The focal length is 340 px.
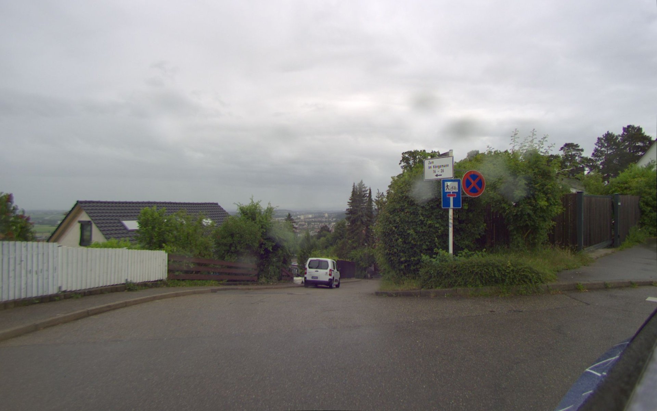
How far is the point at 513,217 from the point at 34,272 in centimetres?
966

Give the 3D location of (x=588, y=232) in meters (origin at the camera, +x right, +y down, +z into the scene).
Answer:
(6.84, 0.76, 8.80)

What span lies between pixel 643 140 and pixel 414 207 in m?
102

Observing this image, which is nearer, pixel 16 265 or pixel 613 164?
pixel 16 265

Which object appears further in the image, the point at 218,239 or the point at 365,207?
the point at 365,207

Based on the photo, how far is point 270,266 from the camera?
872 inches

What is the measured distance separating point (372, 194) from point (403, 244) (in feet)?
208

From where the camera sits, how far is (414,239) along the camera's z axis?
26.5 feet

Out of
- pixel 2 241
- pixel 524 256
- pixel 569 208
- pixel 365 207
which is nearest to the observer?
pixel 2 241

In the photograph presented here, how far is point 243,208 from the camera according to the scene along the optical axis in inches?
785

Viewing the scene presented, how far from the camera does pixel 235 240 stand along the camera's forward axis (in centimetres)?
1610

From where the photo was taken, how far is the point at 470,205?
8079mm

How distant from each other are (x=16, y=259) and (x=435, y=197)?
27.7 feet

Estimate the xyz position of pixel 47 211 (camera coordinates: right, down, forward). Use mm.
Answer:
(-5408, 190, 6645)

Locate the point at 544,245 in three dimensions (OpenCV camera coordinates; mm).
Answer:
(4953, 941, 7642)

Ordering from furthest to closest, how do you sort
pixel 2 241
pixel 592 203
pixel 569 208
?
1. pixel 592 203
2. pixel 569 208
3. pixel 2 241

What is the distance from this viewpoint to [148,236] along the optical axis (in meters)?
11.7

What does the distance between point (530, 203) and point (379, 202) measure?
338cm

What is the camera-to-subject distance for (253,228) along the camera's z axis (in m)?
16.8

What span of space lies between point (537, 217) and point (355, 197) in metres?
60.4

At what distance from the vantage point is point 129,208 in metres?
21.9

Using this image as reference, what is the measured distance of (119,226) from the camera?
19.7 m

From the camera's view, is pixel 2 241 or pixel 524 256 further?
pixel 524 256
